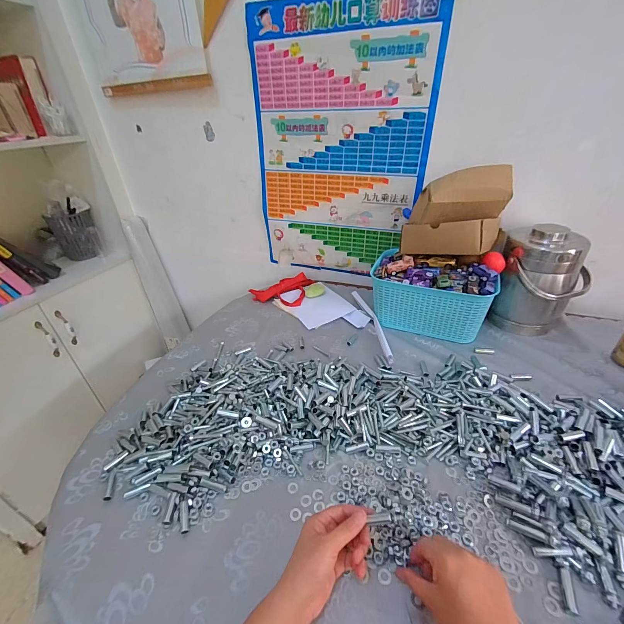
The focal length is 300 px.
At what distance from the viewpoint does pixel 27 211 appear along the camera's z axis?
3.607 feet

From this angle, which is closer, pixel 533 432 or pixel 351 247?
pixel 533 432

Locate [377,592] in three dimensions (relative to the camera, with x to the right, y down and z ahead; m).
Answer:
(0.077, 0.332, 0.362)

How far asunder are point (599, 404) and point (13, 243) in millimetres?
1748

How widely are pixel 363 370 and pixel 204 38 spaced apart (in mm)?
922

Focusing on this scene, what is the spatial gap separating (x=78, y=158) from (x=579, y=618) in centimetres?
161.8

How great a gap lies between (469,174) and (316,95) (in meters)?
0.43

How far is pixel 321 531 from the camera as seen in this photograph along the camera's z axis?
0.36 meters

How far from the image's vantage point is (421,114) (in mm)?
709

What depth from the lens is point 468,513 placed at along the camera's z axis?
42.4 centimetres

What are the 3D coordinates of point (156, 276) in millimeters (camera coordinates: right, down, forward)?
(-666, -155, 1292)

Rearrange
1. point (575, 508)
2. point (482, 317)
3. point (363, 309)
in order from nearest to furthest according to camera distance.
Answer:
point (575, 508), point (482, 317), point (363, 309)

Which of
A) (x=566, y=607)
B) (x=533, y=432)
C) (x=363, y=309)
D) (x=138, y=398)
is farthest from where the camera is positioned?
(x=363, y=309)

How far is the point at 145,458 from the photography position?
0.50 m

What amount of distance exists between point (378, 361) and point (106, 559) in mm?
549

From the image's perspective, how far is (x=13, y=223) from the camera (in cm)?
106.5

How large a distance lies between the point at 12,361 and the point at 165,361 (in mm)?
586

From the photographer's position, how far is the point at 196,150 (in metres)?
0.97

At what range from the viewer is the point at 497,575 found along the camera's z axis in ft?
1.03

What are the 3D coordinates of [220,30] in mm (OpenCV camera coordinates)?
(-231, -709, 760)

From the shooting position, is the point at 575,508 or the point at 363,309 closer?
the point at 575,508

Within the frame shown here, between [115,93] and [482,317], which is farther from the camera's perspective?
[115,93]

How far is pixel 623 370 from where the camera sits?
0.63 metres
